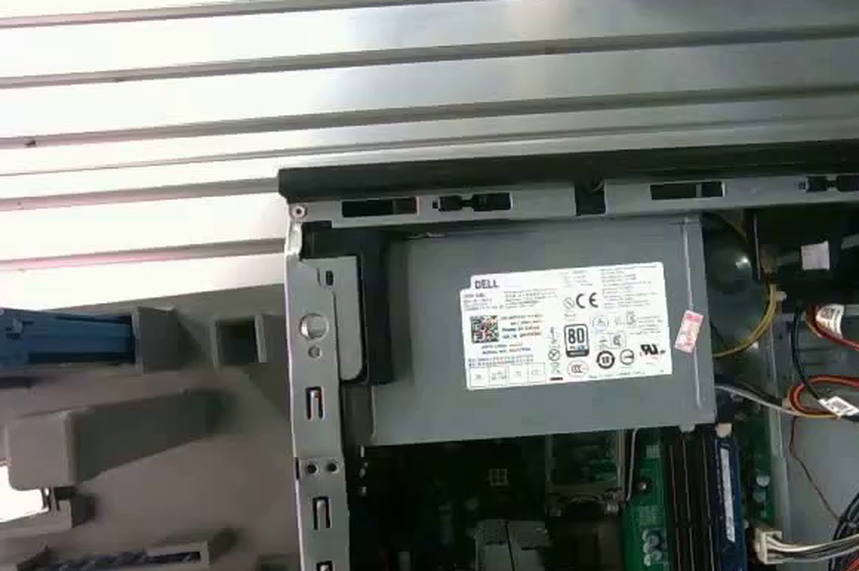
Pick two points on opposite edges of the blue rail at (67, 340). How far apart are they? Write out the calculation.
True span ≈ 2.4 cm
Edge pixels: (67, 314), (67, 363)
Span in pixels = 363 - 314 = 49 px
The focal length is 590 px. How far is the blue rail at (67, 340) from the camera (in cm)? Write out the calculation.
Distance from the camera = focal length · true span / span in pixels = 590 · 2.4 / 49 = 28.9 cm
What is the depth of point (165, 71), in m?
0.382
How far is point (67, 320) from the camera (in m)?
0.281
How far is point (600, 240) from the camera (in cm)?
22.2
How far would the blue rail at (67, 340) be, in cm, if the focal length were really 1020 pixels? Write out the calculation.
Distance from the camera = focal length · true span / span in pixels = 1020 · 2.4 / 49 = 50.0 cm
